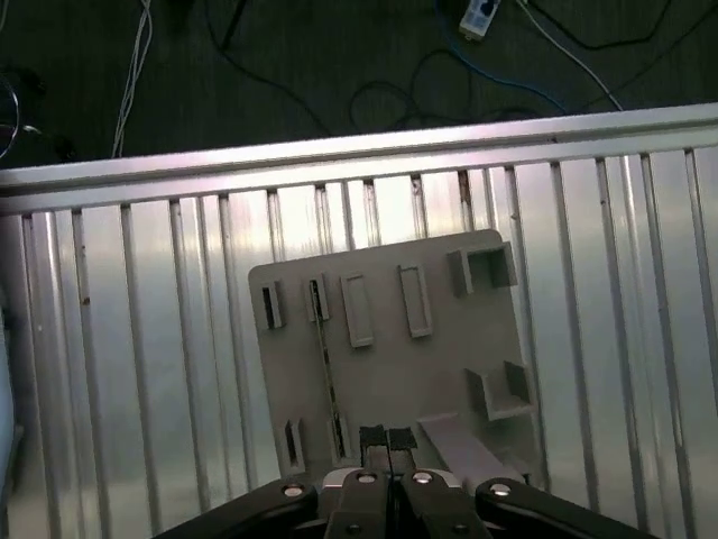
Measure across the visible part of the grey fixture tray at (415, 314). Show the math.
True size: about 20.3 cm
Opposite edges: (268, 394), (519, 355)
Apparent size = sqrt((519 - 268)^2 + (394 - 355)^2) = 254 px
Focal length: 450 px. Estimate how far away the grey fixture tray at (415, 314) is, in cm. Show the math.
Depth = focal length * true size / apparent size = 450 * 20.3 / 254 = 36.0 cm
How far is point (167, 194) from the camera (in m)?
0.359
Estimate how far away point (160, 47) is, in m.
1.199
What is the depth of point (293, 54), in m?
1.202
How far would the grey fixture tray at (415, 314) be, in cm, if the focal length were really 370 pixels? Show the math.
Depth = focal length * true size / apparent size = 370 * 20.3 / 254 = 29.6 cm
